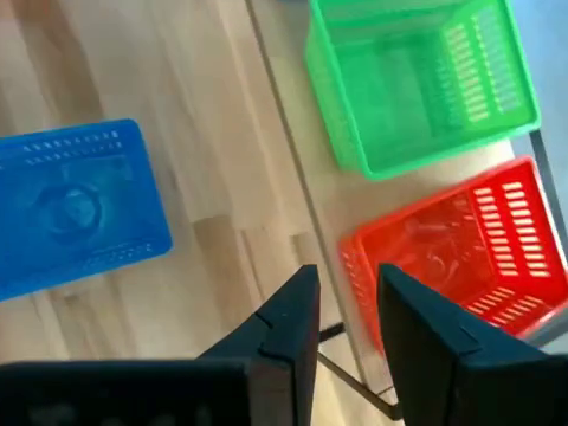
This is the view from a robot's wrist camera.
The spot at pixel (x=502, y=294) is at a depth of 290 mm.
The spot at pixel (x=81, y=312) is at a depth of 356 mm.
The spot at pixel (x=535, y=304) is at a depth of 264 mm.
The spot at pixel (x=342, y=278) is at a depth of 266 mm.
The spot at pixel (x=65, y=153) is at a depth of 340 mm.
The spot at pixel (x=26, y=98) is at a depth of 353 mm.
